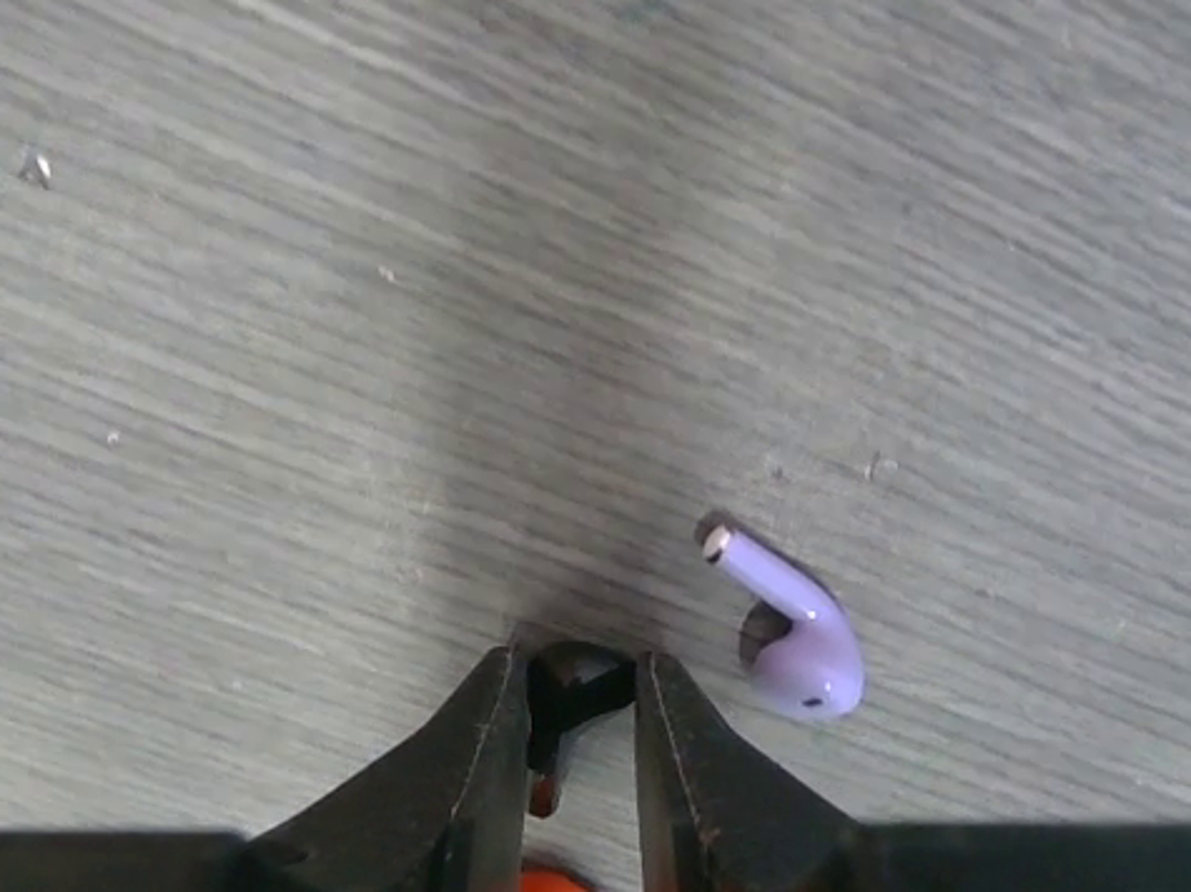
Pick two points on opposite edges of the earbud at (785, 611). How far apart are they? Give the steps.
Real span ~ 2.8 cm
Edges: (758, 541), (828, 718)
Span in pixels = sqrt((828 - 758)**2 + (718 - 541)**2) = 190 px
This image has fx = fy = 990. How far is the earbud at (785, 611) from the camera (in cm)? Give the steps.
Depth = focal length * real span / span in pixels = 990 * 2.8 / 190 = 14.6 cm
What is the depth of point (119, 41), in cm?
11.7
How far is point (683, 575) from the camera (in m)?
0.14
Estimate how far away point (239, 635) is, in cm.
14.9
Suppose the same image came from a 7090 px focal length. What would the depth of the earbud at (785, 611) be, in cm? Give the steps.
Depth = focal length * real span / span in pixels = 7090 * 2.8 / 190 = 104.5 cm
